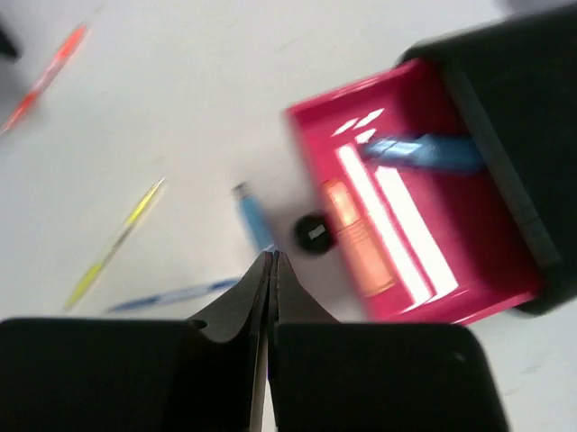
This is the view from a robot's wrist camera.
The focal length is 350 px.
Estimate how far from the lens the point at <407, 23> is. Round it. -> 45cm
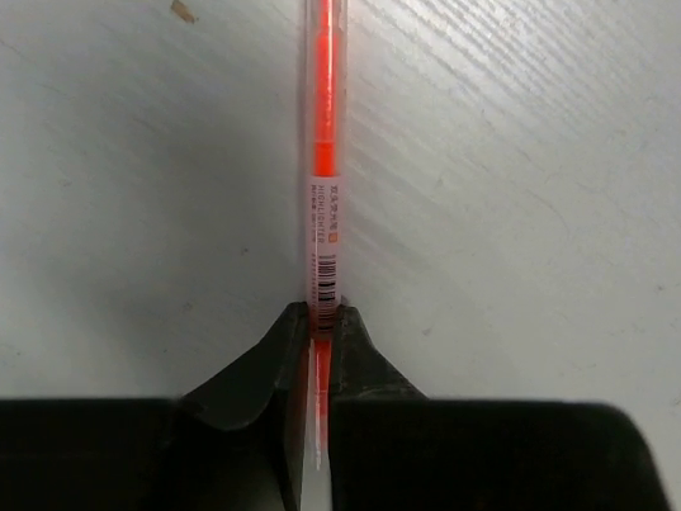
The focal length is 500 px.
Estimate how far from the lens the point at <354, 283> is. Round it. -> 15cm
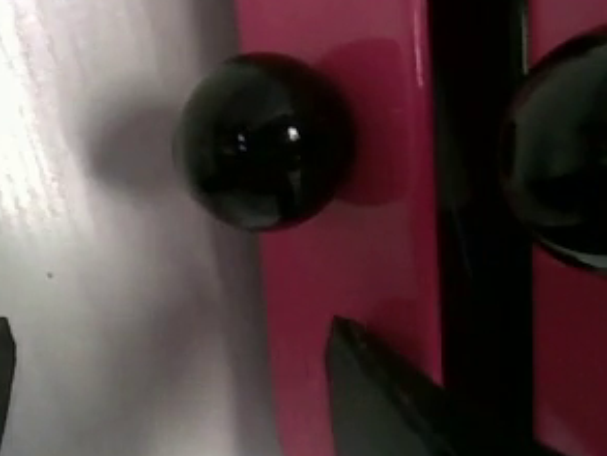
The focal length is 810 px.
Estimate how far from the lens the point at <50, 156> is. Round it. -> 15cm
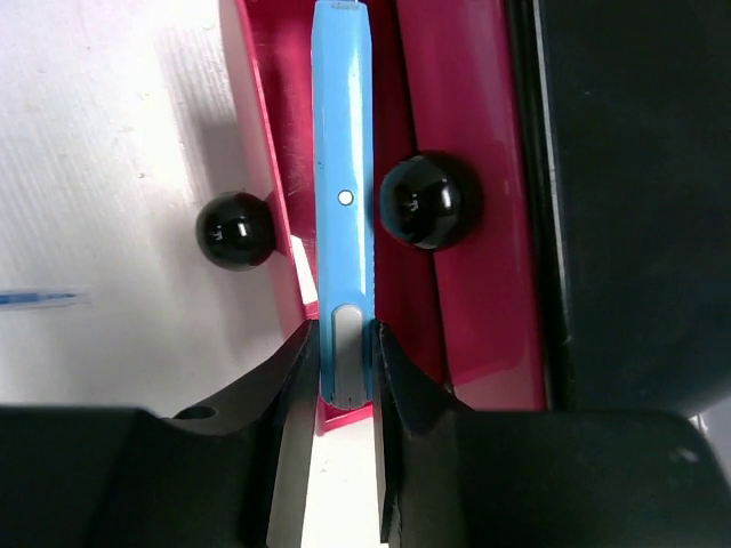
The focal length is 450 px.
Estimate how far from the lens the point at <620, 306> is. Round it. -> 12cm
